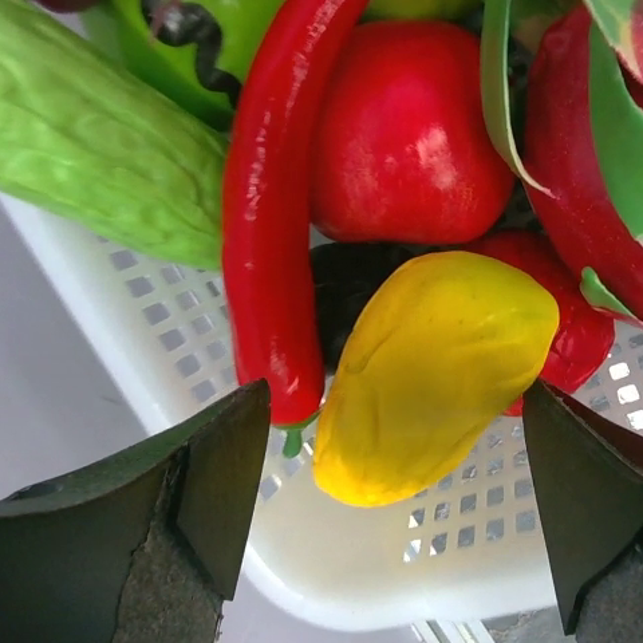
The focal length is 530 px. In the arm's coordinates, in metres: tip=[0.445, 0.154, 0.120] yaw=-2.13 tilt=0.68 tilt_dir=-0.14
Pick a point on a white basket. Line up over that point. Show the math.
White basket: pixel (457, 552)
Where the gripper would land: (395, 389)
Offset right in the image ≈ 0.018 m
Offset up in the image ≈ -0.057 m
Image right, in the arm's axes = (cos(yaw), sin(yaw)) = (cos(-2.13), sin(-2.13)) = (-0.531, -0.848)
Image up, in the arm's axes = (-sin(yaw), cos(yaw)) = (0.848, -0.531)
Move = offset right × image right + offset up × image up = 0.018 × (-0.531, -0.848) + (-0.057) × (0.848, -0.531) = (-0.058, 0.015) m
Target = tip + move = (0.445, 0.154) + (-0.058, 0.015) = (0.387, 0.169) m
Length of the move = √((-0.058)² + 0.015²) = 0.060 m
Lined up already (within 0.02 m)? 0.060 ≥ 0.02, so no
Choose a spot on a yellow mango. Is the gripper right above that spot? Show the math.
Yellow mango: pixel (449, 342)
Where the gripper would land: (395, 389)
Offset right in the image ≈ 0.019 m
Offset up in the image ≈ 0.019 m
Image right, in the arm's axes = (cos(yaw), sin(yaw)) = (cos(-2.13), sin(-2.13)) = (-0.531, -0.848)
Image up, in the arm's axes = (-sin(yaw), cos(yaw)) = (0.848, -0.531)
Move = offset right × image right + offset up × image up = 0.019 × (-0.531, -0.848) + 0.019 × (0.848, -0.531) = (0.006, -0.026) m
Target = tip + move = (0.445, 0.154) + (0.006, -0.026) = (0.451, 0.128) m
Length of the move = √(0.006² + (-0.026)²) = 0.027 m
Lined up (within 0.02 m)? 0.027 ≥ 0.02, so no
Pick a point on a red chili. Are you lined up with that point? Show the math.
Red chili: pixel (267, 217)
Where the gripper would land: (395, 389)
Offset right in the image ≈ -0.037 m
Offset up in the image ≈ 0.048 m
Image right, in the arm's axes = (cos(yaw), sin(yaw)) = (cos(-2.13), sin(-2.13)) = (-0.531, -0.848)
Image up, in the arm's axes = (-sin(yaw), cos(yaw)) = (0.848, -0.531)
Move = offset right × image right + offset up × image up = -0.037 × (-0.531, -0.848) + 0.048 × (0.848, -0.531) = (0.060, 0.006) m
Target = tip + move = (0.445, 0.154) + (0.060, 0.006) = (0.505, 0.160) m
Length of the move = √(0.060² + 0.006²) = 0.060 m
Lined up (within 0.02 m)? 0.060 ≥ 0.02, so no
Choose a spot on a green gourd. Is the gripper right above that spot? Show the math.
Green gourd: pixel (67, 133)
Where the gripper would land: (395, 389)
Offset right in the image ≈ -0.075 m
Offset up in the image ≈ 0.070 m
Image right, in the arm's axes = (cos(yaw), sin(yaw)) = (cos(-2.13), sin(-2.13)) = (-0.531, -0.848)
Image up, in the arm's axes = (-sin(yaw), cos(yaw)) = (0.848, -0.531)
Move = offset right × image right + offset up × image up = -0.075 × (-0.531, -0.848) + 0.070 × (0.848, -0.531) = (0.099, 0.026) m
Target = tip + move = (0.445, 0.154) + (0.099, 0.026) = (0.544, 0.180) m
Length of the move = √(0.099² + 0.026²) = 0.102 m
Lined up (within 0.02 m)? 0.102 ≥ 0.02, so no
